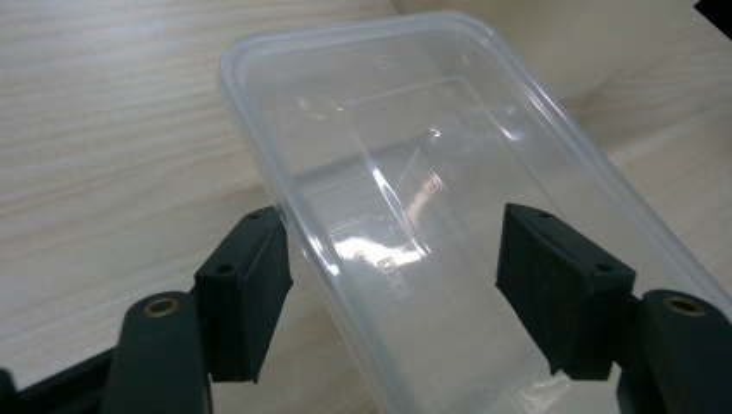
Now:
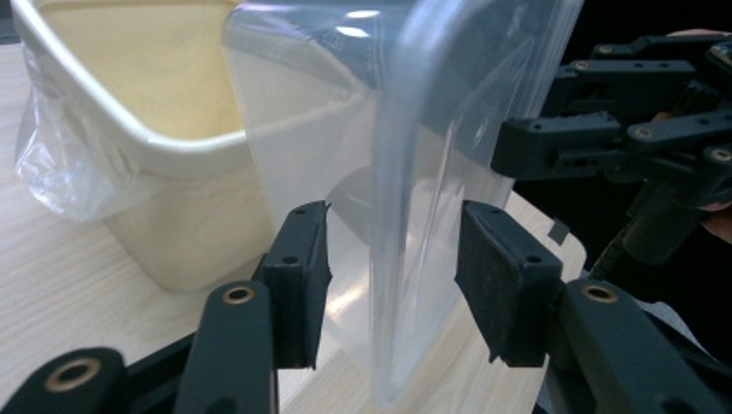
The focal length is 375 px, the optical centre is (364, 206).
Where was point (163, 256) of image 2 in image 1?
[514, 39]
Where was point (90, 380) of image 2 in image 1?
on the gripper
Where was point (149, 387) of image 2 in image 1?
on the gripper
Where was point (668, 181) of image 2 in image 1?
moved
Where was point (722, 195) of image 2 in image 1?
moved
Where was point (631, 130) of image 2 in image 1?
moved
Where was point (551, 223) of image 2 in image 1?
out of view
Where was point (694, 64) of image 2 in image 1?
out of view
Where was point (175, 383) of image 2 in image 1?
on the gripper
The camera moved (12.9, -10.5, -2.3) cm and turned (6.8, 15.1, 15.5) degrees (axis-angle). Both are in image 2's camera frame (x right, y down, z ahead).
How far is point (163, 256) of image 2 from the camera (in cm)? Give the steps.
Same point in image 1: (514, 39)
Lens distortion: small
With the camera's turn undone = (514, 39) rotated by (-6.8, -15.1, -15.5) degrees = (366, 79)
Shift in x = 366 - 163 = 203 px
Pixels from centre = 366 - 364 = 2 px
Depth = (focal length * move right - pixels from centre * move ahead) / shift = (375 * 12.9 - 2 * (-2.3)) / 203 = (4837.5 - (-4.6)) / 203 = 4842.1 / 203 = 23.9 cm
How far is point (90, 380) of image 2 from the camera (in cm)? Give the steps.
Same point in image 1: it moves with the camera, so can't triangulate
Estimated depth: about 5.1 cm
